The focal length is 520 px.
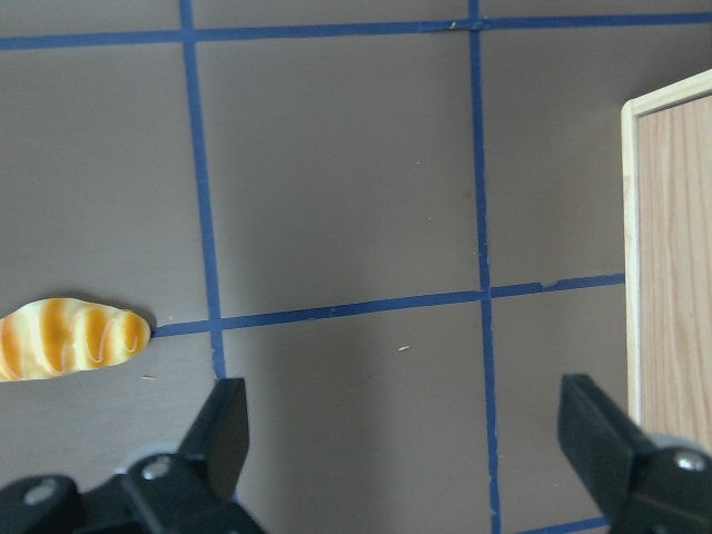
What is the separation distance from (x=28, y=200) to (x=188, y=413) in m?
0.215

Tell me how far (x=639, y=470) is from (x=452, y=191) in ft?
1.218

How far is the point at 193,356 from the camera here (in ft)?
1.447

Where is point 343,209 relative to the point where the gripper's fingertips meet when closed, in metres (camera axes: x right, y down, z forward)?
(-0.030, -0.087, 0.290)

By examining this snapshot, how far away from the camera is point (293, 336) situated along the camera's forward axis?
0.452m

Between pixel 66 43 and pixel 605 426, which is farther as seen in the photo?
pixel 66 43

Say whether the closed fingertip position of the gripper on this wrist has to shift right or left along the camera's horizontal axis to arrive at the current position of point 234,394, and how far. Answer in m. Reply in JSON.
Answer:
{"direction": "left", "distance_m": 0.045}

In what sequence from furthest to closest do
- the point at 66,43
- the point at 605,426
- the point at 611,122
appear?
the point at 611,122 > the point at 66,43 > the point at 605,426

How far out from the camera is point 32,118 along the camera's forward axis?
407 mm

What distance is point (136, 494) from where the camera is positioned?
0.092 m

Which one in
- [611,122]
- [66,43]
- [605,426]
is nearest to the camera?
[605,426]

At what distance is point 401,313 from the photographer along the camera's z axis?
1.524 ft

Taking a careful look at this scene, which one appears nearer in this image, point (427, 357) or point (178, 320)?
point (178, 320)

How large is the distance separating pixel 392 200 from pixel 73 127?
0.264 m

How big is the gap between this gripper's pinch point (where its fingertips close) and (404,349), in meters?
0.312

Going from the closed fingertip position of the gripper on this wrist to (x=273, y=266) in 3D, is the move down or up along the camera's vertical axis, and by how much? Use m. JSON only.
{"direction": "up", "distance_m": 0.038}

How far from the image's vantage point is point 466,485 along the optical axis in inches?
19.22

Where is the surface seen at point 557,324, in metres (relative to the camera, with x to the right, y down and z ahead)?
(0.181, 0.055, 0.487)

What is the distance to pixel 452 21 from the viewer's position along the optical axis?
0.448m

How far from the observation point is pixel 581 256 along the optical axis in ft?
1.590

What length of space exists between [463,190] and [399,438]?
0.232m

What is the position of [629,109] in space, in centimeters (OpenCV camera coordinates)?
(23.7, -14.0, 46.6)

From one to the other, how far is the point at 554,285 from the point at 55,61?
46.2 centimetres

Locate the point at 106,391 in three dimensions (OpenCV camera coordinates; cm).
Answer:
(-21.6, 10.5, 43.3)

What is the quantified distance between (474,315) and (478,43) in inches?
9.44

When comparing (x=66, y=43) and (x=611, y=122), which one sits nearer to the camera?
(x=66, y=43)

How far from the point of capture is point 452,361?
47.6 centimetres
